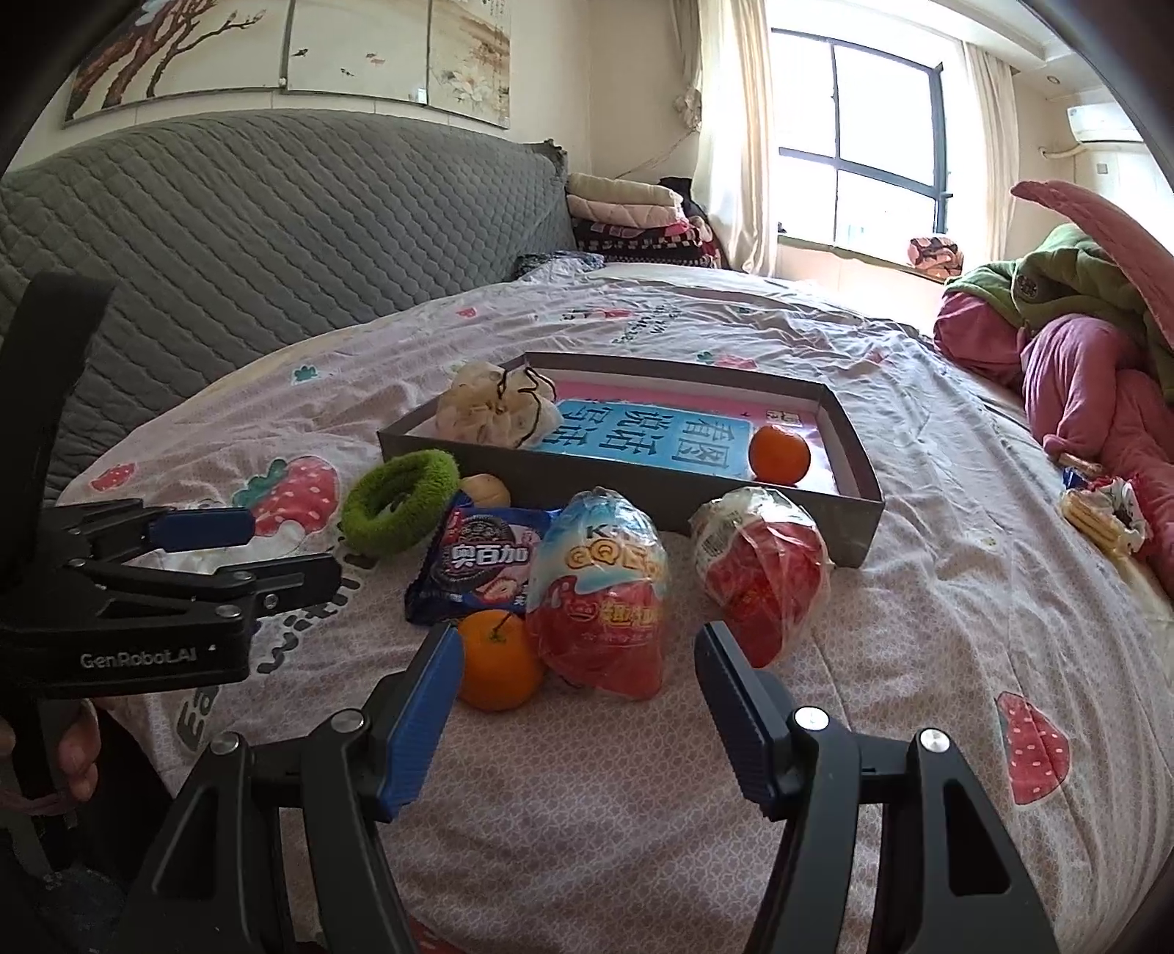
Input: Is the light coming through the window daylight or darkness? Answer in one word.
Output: Daylight
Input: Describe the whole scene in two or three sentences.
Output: A black gripper with blue pads reaches over a bed covered with a strawberry-patterned sheet. In front of it are an orange fruit, wrapped snacks, a fuzzy green ring and a shallow box holding a drawstring bag and another orange item. Behind them are a grey quilted headboard, stacked bedding and a bright window with pale curtains.
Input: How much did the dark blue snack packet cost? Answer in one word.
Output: Unknown
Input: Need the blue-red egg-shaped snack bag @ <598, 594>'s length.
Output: 7.5 cm
